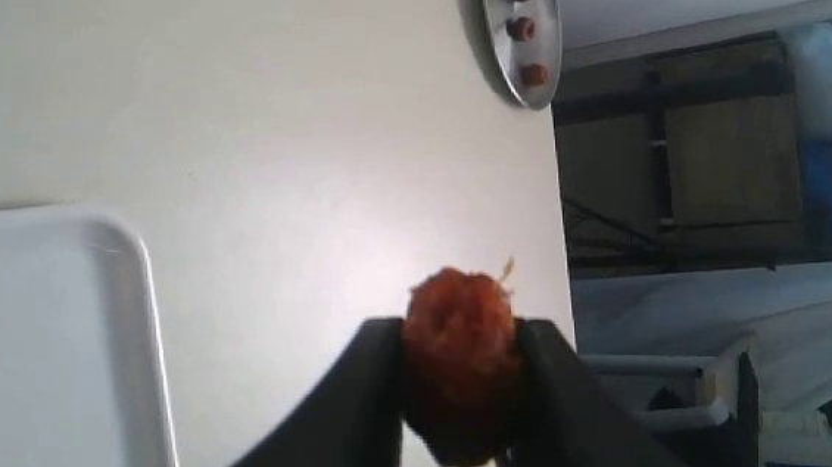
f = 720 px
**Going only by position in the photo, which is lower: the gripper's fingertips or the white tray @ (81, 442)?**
The white tray @ (81, 442).

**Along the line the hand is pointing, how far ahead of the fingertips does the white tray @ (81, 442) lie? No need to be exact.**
143 mm.

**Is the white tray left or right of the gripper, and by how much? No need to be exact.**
Left by 156 mm.

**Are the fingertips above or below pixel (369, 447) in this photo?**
Above.

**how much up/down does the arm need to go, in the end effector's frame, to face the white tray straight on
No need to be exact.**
Down by 136 mm.

